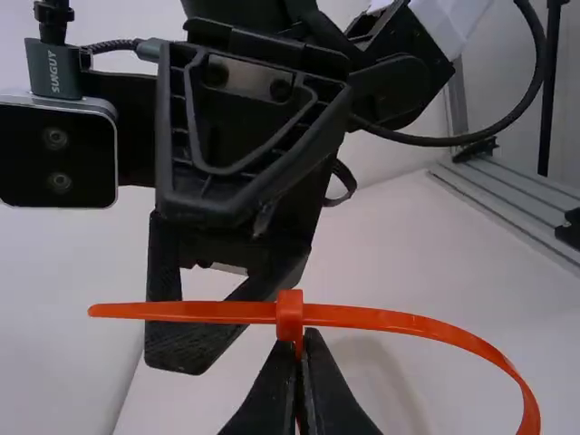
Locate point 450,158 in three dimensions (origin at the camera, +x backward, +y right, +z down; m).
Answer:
(-0.867, 0.377, -0.155)

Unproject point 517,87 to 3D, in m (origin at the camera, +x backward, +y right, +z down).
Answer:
(-0.857, 0.536, -0.327)

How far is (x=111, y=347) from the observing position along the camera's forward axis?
568 millimetres

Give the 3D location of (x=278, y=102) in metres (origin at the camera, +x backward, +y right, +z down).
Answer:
(-0.118, -0.006, -0.040)

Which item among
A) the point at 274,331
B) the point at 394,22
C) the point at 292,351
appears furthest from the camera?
the point at 274,331

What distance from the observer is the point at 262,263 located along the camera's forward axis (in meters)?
0.14

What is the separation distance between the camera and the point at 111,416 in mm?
508

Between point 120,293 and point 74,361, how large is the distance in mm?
174

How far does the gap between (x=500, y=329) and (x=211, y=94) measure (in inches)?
18.20

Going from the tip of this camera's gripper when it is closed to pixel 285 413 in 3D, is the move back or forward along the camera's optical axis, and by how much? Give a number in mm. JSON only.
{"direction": "back", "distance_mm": 37}

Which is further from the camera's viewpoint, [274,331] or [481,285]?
[274,331]

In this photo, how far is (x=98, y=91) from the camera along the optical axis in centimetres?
13.9

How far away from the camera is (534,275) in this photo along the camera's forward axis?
1.626ft

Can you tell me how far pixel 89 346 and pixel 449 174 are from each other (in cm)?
77.6

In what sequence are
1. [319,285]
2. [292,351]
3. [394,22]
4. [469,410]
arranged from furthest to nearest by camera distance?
1. [319,285]
2. [469,410]
3. [394,22]
4. [292,351]

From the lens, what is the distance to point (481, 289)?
19.81 inches

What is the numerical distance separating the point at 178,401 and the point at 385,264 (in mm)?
391

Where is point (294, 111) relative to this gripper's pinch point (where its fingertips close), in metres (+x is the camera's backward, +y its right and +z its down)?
(-0.023, -0.002, -0.071)

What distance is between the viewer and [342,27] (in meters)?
0.77

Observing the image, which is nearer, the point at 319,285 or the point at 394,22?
the point at 394,22

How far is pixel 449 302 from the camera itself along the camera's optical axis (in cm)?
50.0

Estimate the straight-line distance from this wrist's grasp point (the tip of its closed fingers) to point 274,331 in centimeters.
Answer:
49.0

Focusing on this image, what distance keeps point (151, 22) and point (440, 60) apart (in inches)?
27.80

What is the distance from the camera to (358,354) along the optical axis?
1.518 feet

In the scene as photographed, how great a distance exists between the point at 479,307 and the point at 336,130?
17.87 inches

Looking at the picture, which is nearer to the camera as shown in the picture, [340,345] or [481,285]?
[340,345]

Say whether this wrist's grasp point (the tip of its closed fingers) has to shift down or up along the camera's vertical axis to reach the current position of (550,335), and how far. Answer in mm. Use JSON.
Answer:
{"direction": "down", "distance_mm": 99}
